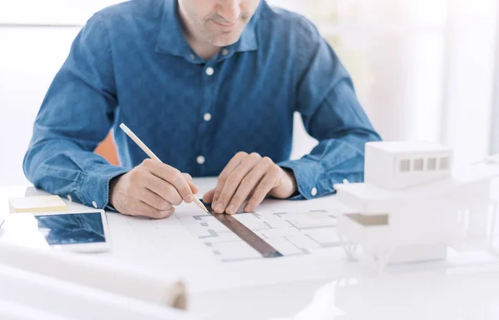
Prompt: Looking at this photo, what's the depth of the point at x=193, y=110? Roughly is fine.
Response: 1.7 m.

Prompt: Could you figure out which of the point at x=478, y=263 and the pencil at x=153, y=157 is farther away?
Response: The pencil at x=153, y=157, by depth.

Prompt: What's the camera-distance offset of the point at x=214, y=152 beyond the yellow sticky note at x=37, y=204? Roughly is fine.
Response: 0.4 m more distance.

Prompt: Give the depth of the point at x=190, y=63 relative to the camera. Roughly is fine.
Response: 1.7 m or so.

